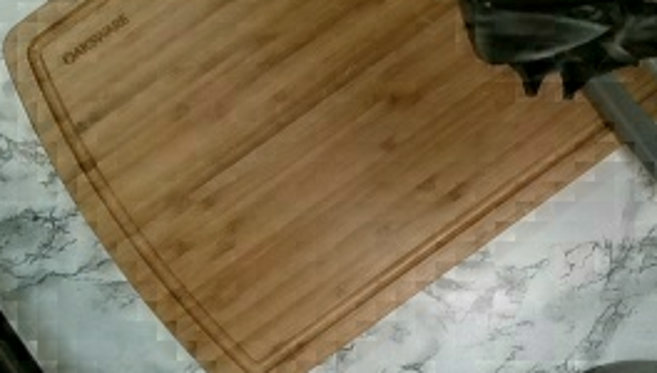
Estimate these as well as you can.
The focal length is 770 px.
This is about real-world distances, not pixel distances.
A straight line from point column 289, row 160 to point column 424, row 128 would be 9 centimeters long.
A straight line from point column 536, row 128 to point column 167, row 351 would be 28 centimeters long.
A straight line from point column 322, row 361 to point column 38, row 341 would be 19 centimeters long.
The camera sees point column 615, row 242 at a depth of 48 centimeters.
Looking through the camera, point column 167, row 351 is about 51 centimeters away.
The z-distance from the camera to point column 536, row 128 is 47 centimeters.
